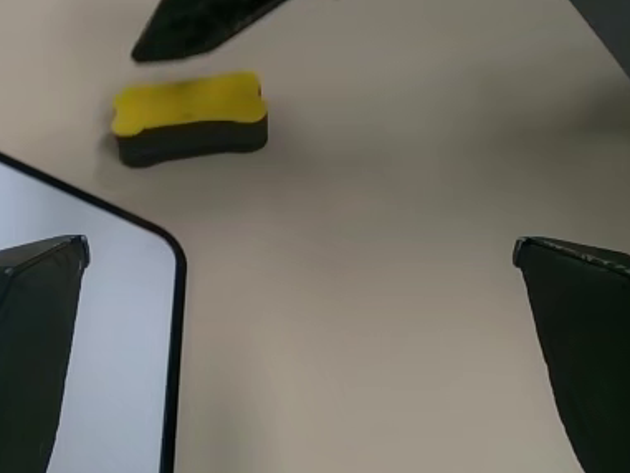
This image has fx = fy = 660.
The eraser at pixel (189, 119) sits 10.8 inches from the camera.
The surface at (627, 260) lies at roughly 3.3 inches from the camera.
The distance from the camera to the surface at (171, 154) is 11.0 inches.
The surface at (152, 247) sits 9.5 inches from the camera.
